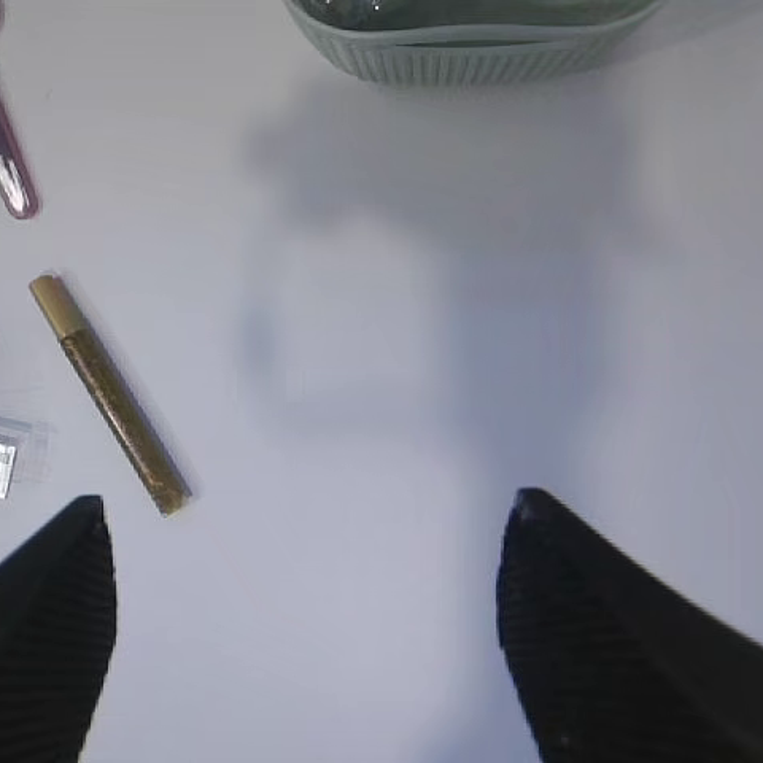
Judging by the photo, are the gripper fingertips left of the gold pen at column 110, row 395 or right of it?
Right
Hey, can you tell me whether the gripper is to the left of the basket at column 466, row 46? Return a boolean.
True
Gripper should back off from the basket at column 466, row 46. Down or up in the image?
Down
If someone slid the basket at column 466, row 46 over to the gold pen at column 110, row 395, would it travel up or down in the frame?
Down
